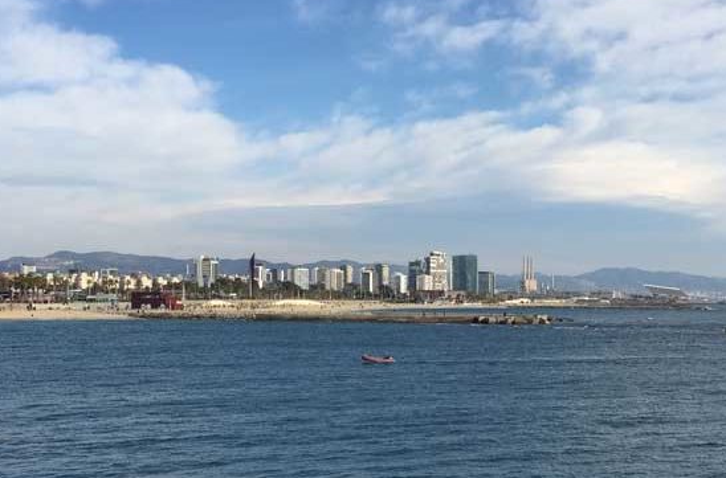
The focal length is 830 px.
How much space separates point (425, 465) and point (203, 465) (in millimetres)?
8481

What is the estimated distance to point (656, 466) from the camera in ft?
101

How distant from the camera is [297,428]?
40075mm

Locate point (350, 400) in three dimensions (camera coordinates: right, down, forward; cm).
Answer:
(-78, 1012, 5090)

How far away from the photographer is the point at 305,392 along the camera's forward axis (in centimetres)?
5548

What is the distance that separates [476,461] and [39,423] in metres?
23.3

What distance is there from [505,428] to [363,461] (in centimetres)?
1118

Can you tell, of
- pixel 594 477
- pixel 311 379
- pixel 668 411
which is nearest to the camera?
pixel 594 477

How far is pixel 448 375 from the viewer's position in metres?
69.3

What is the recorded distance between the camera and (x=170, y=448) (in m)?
35.0

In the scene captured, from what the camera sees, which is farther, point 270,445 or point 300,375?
point 300,375

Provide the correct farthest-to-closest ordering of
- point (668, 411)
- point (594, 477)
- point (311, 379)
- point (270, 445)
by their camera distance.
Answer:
point (311, 379) → point (668, 411) → point (270, 445) → point (594, 477)

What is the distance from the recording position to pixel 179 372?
69.9 metres

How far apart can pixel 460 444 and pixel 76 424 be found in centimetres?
1969

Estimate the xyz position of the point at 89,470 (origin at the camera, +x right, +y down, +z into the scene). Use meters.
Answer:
(-10.08, 8.60, 30.18)

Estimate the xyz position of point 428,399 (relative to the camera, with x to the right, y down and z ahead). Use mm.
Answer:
(4179, 10298, 52145)

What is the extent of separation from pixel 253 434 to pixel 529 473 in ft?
44.9

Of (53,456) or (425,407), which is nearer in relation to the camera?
(53,456)

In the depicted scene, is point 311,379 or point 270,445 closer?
point 270,445

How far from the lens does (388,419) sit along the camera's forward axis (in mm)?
42893

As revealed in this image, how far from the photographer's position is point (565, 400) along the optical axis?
2033 inches

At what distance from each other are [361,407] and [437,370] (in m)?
27.7

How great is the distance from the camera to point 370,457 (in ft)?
107
